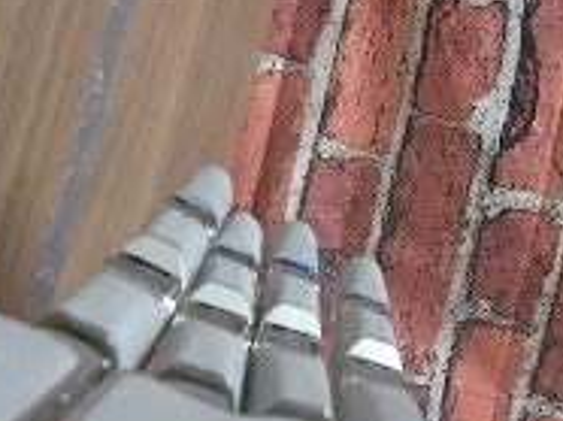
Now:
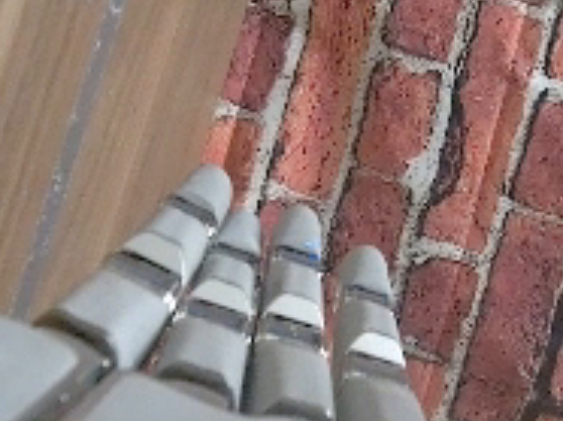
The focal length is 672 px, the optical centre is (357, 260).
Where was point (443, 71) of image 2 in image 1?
[510, 0]
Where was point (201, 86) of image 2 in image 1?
[246, 24]
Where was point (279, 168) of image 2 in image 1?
[332, 123]
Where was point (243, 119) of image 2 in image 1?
[290, 72]
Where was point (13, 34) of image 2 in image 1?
out of view
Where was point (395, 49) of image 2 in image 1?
out of view
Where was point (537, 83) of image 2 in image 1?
out of view
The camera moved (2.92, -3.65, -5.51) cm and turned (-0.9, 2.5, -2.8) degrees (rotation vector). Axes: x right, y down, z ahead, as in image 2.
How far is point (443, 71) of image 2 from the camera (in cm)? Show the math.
Same point in image 1: (510, 0)
Lens distortion: small, but non-square pixels can throw off triangulation
Depth: about 55.7 cm
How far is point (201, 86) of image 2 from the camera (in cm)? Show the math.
Same point in image 1: (246, 24)
Lens distortion: small, but non-square pixels can throw off triangulation
Depth: about 48.8 cm
